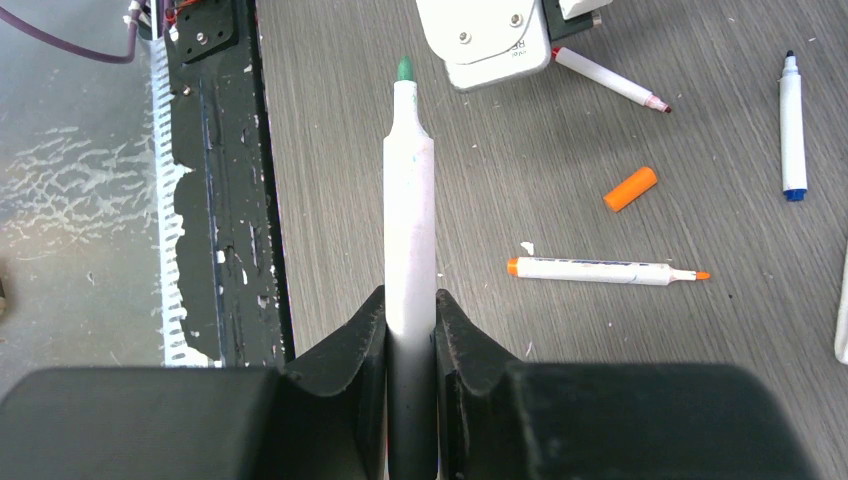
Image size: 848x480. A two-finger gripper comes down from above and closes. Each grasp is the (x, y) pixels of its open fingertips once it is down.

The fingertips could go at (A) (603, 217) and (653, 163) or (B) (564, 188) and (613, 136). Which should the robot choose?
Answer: A

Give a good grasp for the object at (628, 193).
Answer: [[610, 171], [649, 212]]

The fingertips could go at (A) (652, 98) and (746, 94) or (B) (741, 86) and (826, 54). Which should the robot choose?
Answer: B

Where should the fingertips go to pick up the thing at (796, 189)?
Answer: [[753, 130], [823, 125]]

